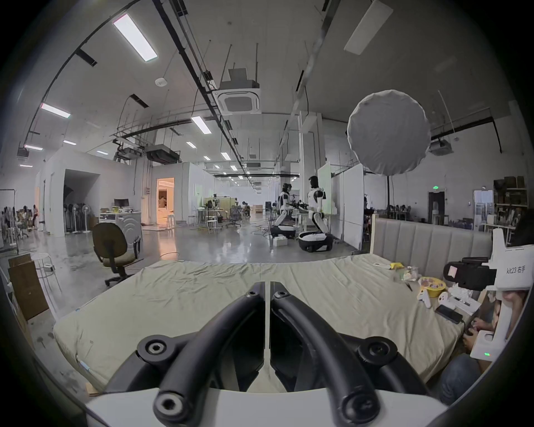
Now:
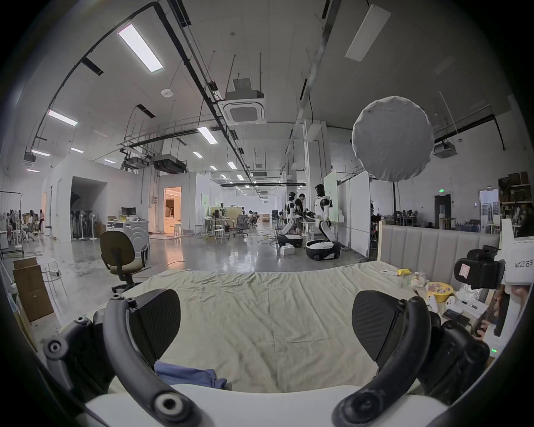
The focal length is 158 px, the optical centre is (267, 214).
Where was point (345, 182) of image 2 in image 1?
[339, 175]
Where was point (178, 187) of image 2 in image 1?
[171, 177]
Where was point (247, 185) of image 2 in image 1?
[240, 176]
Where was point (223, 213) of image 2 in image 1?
[216, 204]
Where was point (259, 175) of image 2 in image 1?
[252, 166]
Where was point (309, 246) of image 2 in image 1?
[301, 237]
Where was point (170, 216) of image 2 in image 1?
[163, 208]
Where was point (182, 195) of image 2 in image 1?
[175, 186]
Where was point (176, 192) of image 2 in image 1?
[169, 183]
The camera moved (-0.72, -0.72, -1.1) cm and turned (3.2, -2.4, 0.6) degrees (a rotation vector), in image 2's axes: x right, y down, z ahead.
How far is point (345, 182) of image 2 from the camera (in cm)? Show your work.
In image 1: (339, 175)
Lens distortion: too large to triangulate
Estimated depth: about 385.3 cm
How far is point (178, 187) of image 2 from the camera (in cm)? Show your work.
In image 1: (171, 177)
Lens distortion: too large to triangulate
Estimated depth: about 687.8 cm
